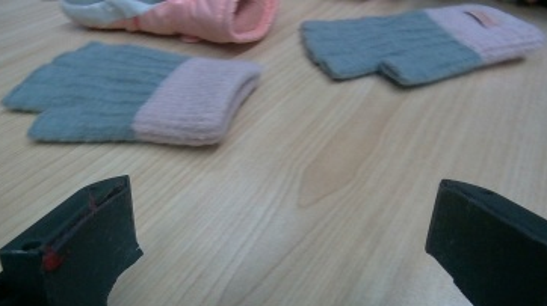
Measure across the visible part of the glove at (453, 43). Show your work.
Real size ≈ 16.0 cm
Edge pixels: (311, 58), (541, 34)
Size in pixels = √((541 − 311)² + (58 − 34)²) = 231 px
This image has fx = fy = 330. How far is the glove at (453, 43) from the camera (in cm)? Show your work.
Depth = focal length × real size / size in pixels = 330 × 16.0 / 231 = 22.9 cm
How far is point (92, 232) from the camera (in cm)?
7.4
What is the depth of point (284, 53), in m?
0.257
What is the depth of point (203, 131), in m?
0.173
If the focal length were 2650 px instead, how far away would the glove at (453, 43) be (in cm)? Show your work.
Depth = focal length × real size / size in pixels = 2650 × 16.0 / 231 = 183.5 cm
